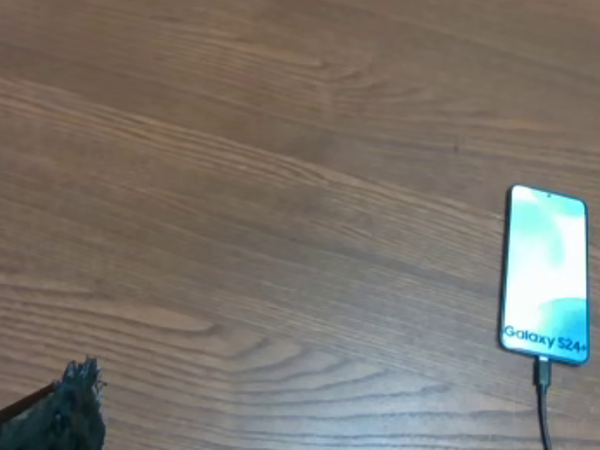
Camera-to-spot at (561,102) range? Report lengths in metres. Roughly is fine. Tell me briefly.
=> The camera depth at the spot at (561,102) is 0.56 m.
Depth check: is the spot at (277,364) in front of the spot at (71,42) from the camera's point of view? Write 1 for yes and 0 for no.
=> 1
What's the depth to the spot at (83,400)? Report lengths in metres. Roughly is fine. Tell me briefly.
=> The depth of the spot at (83,400) is 0.10 m.
Checking: how far is the spot at (232,99) from my camera right now? Report lengths in metres. Roughly is fine. Answer in a sentence.
=> From the lens, the spot at (232,99) is about 0.53 m away.
The spot at (476,167) is how far from the camera? Report lengths in metres. Roughly is fine. Answer in a sentence.
=> Relative to the camera, the spot at (476,167) sits at a depth of 0.52 m.
How far off is the spot at (561,102) from the spot at (277,364)? Report lengths in metres. Roughly is fine. Answer in a sentence.
=> The estimated distance from the spot at (561,102) to the spot at (277,364) is 0.40 m.
depth of the spot at (324,154)
Report lengths in metres. Roughly is fine. Answer in a sentence.
=> The z-distance from the camera to the spot at (324,154) is 0.51 m.
